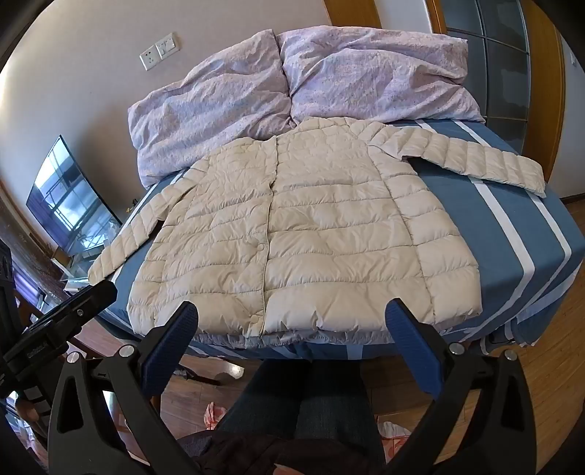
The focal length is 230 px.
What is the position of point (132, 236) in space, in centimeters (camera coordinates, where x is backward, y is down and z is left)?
(-48.1, -0.4, 41.1)

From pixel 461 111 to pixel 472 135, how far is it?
4.48 inches

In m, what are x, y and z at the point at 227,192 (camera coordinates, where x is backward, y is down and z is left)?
(-0.418, -0.087, 0.123)

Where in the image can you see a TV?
[70, 205]

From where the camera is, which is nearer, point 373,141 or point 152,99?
point 373,141

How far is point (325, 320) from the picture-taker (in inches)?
8.02

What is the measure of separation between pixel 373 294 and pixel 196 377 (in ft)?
3.36

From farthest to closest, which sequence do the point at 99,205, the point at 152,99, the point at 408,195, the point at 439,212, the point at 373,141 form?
the point at 99,205 > the point at 152,99 > the point at 373,141 > the point at 408,195 > the point at 439,212

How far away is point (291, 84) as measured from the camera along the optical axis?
554mm

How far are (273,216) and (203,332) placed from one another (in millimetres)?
190

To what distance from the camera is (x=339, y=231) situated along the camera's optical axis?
28.5 centimetres

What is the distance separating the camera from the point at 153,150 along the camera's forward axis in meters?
0.66

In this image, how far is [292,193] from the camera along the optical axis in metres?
0.36

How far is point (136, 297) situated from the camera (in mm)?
316

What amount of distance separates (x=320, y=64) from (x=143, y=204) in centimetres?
69.1

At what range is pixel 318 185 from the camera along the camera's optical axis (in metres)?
0.36

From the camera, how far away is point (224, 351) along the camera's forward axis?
0.27 metres

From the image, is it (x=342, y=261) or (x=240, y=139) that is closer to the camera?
(x=342, y=261)
